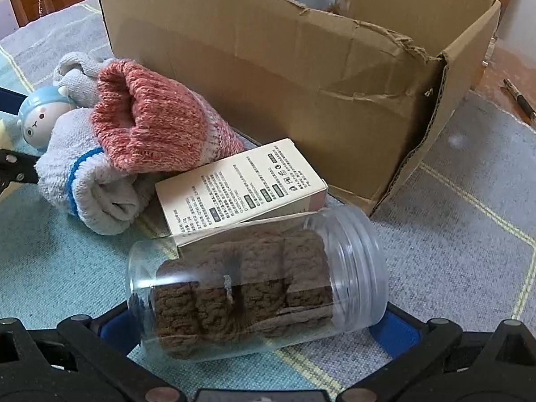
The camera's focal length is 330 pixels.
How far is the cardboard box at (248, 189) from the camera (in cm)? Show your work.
Real size ≈ 7.7 cm
Endpoints: (164, 215), (314, 170)
Size in the image = √((314 - 164)² + (215 - 170)²) = 157 px
Depth = focal length × real size / size in the image = 330 × 7.7 / 157 = 16.2 cm
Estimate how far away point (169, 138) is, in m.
0.139
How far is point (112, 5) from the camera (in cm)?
21.1
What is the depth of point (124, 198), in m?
0.155
